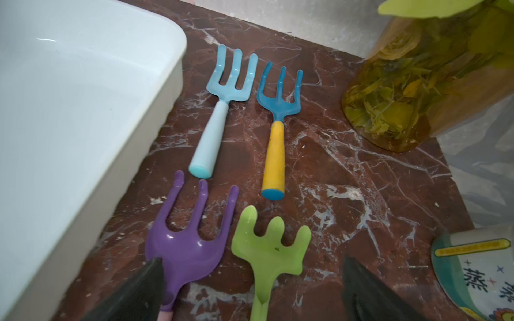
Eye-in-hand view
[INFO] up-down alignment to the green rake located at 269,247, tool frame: 2.4 inches down.
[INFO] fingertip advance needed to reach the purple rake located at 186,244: 2.3 inches.
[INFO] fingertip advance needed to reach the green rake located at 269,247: 2.4 inches.
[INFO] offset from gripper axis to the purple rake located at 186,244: 2.5 inches to the left; 2.2 inches down.
